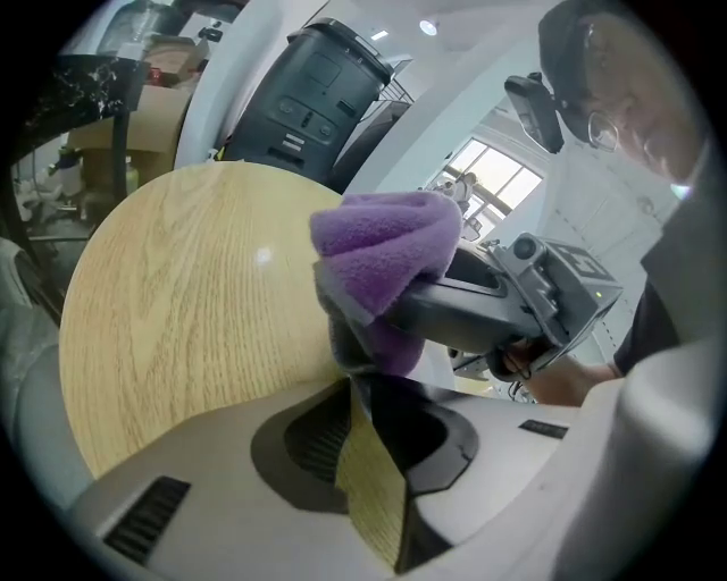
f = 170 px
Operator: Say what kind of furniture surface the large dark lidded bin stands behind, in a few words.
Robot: A round wood-grain tabletop
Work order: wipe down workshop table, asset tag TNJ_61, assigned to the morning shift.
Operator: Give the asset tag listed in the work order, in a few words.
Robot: TNJ_61
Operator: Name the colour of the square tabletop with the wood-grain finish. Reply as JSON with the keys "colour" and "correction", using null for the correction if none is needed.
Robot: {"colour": "light tan", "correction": "The tabletop is rounded, not square."}
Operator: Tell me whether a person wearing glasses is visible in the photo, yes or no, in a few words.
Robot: Yes, at the upper right.
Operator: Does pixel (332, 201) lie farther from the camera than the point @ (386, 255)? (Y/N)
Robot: Y
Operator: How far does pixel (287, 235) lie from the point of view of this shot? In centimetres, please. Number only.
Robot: 17.0
